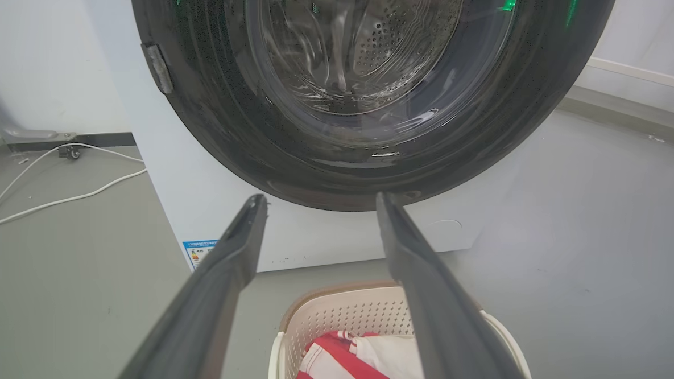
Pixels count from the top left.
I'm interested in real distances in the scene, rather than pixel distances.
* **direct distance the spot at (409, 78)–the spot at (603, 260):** 68.5 centimeters.
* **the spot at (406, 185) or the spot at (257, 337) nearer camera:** The spot at (406, 185).
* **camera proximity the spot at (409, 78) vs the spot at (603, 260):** The spot at (409, 78).
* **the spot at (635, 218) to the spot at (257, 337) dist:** 105.3 centimeters.
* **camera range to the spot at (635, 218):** 78.0 centimeters.
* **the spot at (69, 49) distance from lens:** 73.2 centimeters.
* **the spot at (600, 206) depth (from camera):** 80.7 centimeters.
